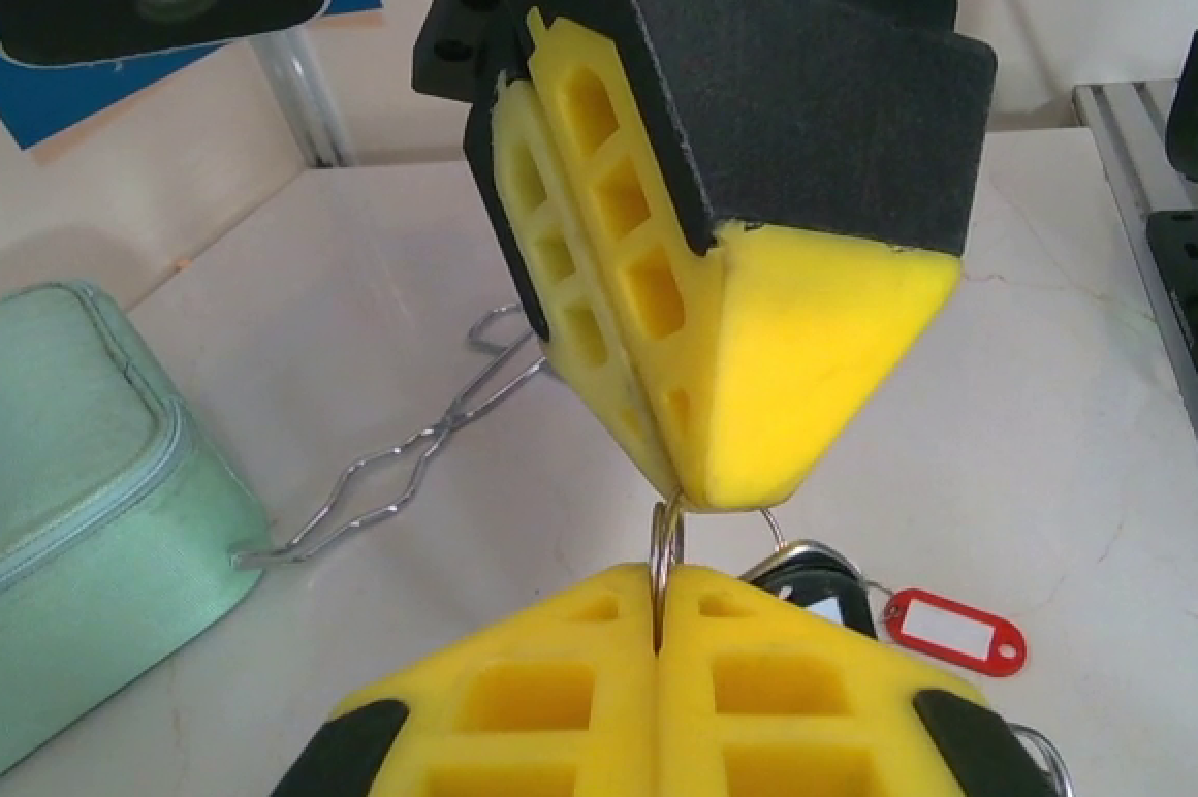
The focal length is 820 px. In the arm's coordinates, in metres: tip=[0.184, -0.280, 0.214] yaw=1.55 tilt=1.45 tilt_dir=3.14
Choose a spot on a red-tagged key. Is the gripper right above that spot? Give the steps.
Red-tagged key: pixel (957, 628)
Where the gripper would land: below the picture
Offset right in the picture ≈ 0.071 m
Offset up in the picture ≈ 0.123 m
Picture right, in the arm's axes = (cos(yaw), sin(yaw)) = (cos(1.55), sin(1.55)) = (0.021, 1.000)
Picture up, in the arm's axes = (-sin(yaw), cos(yaw)) = (-1.000, 0.021)
Move = offset right × picture right + offset up × picture up = 0.071 × (0.021, 1.000) + 0.123 × (-1.000, 0.021) = (-0.122, 0.074) m
New position = tip + move = (0.184, -0.280) + (-0.122, 0.074) = (0.062, -0.206) m
Length of the move = √((-0.122)² + 0.074²) = 0.143 m
Lined up (within 0.02 m)? 0.143 ≥ 0.02, so no
